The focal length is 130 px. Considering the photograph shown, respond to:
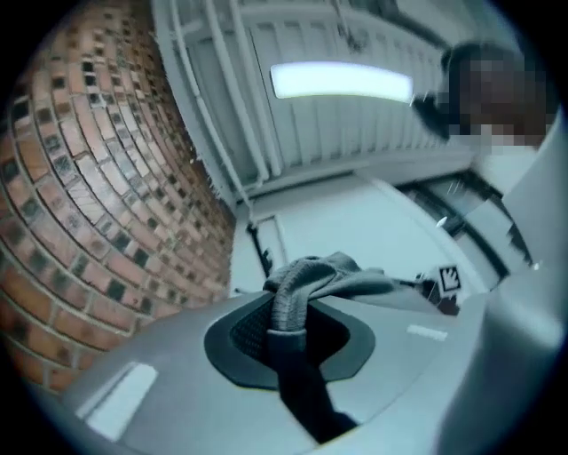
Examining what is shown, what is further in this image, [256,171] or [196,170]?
[256,171]

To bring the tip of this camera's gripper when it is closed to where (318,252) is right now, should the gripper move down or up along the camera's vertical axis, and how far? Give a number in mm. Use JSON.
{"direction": "down", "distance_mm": 100}

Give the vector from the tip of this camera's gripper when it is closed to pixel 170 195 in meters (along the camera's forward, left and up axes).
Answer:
(0.329, 0.460, 0.174)

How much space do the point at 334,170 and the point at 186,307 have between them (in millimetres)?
1468

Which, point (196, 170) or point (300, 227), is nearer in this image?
point (196, 170)

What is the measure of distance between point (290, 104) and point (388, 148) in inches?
51.63

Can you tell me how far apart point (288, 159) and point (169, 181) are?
1120 millimetres

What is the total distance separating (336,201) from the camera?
1.023 meters

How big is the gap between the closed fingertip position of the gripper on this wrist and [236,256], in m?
0.816

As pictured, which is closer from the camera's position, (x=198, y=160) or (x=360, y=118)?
(x=198, y=160)

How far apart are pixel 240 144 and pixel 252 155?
29.1cm

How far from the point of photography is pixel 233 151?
1.131 meters

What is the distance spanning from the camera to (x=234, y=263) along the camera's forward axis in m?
0.813

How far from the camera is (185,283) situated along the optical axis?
40.4cm

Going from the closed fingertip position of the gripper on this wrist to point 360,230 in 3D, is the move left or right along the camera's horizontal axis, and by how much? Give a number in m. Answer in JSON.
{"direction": "right", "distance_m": 0.479}

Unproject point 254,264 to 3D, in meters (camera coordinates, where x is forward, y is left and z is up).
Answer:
(0.780, 0.176, -0.233)

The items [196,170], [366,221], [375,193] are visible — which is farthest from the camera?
[375,193]

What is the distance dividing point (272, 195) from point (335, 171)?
0.682m

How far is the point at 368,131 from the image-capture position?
115.7 centimetres

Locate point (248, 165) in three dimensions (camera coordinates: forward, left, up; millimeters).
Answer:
(1254, 345, 603)

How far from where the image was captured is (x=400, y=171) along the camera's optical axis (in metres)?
1.343

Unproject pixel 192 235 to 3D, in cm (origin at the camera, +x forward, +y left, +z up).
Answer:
(52.4, 40.2, -4.5)

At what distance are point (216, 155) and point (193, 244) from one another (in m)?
0.860

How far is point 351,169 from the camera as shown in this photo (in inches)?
49.54

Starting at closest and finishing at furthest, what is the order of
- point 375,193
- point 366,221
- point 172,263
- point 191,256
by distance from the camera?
point 172,263
point 191,256
point 366,221
point 375,193

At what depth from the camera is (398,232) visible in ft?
2.269

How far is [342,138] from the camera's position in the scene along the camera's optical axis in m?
1.197
